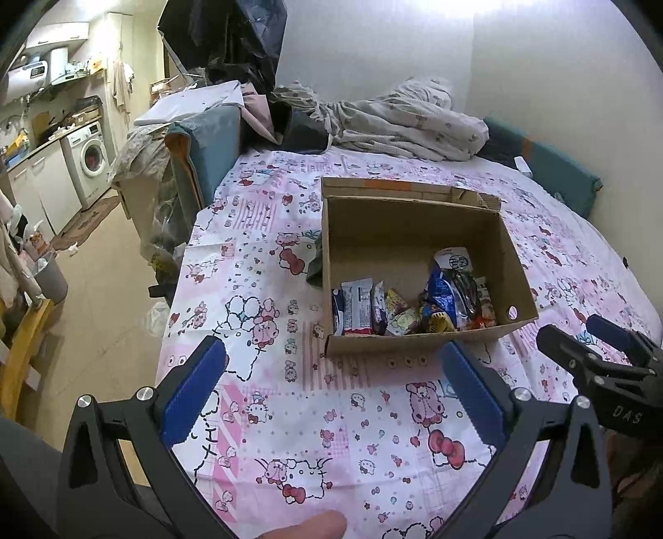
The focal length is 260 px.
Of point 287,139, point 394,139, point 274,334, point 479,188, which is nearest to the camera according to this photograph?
point 274,334

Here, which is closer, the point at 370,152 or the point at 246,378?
the point at 246,378

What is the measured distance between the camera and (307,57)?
1.231m

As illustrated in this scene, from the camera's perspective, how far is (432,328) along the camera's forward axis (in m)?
0.294

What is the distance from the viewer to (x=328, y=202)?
1.079 feet

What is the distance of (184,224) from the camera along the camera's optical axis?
0.620 meters

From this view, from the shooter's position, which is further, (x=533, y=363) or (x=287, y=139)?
(x=287, y=139)

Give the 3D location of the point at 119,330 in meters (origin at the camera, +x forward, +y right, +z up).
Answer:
(0.790, -0.921, -0.280)

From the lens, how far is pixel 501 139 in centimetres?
112.0

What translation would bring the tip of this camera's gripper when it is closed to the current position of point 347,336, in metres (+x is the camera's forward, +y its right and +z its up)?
(0.103, 0.014, -0.031)

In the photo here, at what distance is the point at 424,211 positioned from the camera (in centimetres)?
34.6

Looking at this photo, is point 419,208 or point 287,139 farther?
point 287,139

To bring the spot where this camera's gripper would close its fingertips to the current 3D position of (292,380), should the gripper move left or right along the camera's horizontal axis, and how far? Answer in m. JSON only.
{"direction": "left", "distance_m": 0.048}

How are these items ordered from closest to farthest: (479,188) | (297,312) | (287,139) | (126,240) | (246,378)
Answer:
1. (246,378)
2. (297,312)
3. (479,188)
4. (287,139)
5. (126,240)

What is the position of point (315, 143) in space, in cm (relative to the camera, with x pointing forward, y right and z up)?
(93.5, -6.9, 48.7)

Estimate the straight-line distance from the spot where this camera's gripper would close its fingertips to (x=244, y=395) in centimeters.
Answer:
19.8

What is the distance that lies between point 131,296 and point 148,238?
560mm

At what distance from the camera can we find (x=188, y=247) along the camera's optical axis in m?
0.456

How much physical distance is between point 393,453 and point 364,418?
0.182 ft

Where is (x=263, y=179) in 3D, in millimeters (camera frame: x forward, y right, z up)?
(648, -188, 234)

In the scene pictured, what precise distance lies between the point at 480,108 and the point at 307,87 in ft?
4.171

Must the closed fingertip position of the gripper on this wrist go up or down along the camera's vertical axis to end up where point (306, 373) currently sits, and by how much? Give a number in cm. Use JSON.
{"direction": "down", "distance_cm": 9.6}

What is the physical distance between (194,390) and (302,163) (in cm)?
84.2

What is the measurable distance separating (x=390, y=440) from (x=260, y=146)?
1033mm

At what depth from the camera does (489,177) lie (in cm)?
90.3

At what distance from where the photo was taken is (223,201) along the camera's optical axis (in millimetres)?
532

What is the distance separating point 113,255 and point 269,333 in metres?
1.485
